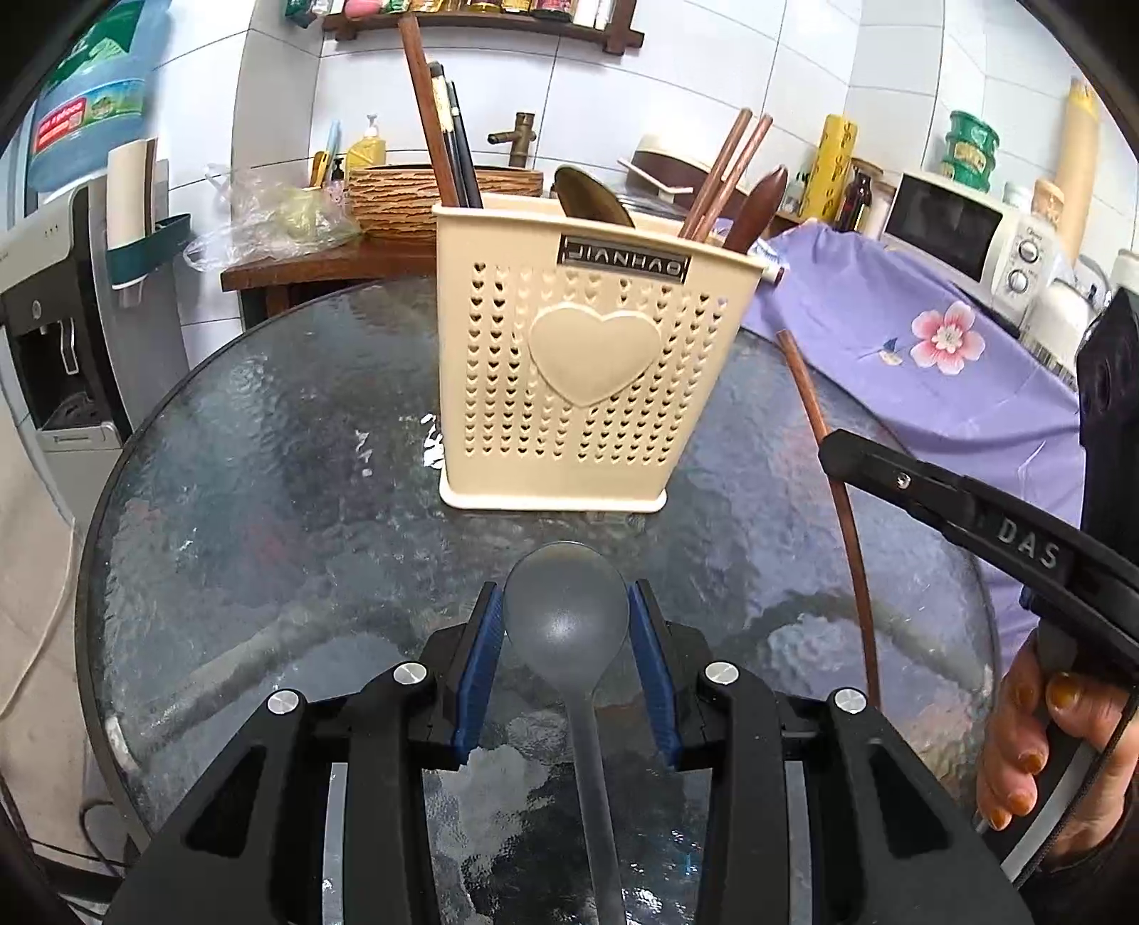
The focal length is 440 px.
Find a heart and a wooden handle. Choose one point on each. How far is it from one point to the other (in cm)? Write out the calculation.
Heart: at (587, 354), depth ≈ 18.2 cm
Wooden handle: at (761, 207), depth ≈ 15.6 cm
Offset in the image plane ≈ 10.5 cm
Depth offset = 18.2 − 15.6 = 2.6 cm
Total distance = √(offset in the image plane² + depth offset²) = √(10.5² + 2.6²) = 10.8 cm
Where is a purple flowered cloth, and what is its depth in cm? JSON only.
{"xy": [883, 303], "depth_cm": 68.7}
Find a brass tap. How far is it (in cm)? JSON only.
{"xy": [520, 139], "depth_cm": 78.1}
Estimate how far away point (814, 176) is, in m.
0.855
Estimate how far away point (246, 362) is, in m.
0.320
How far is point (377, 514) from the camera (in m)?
0.226
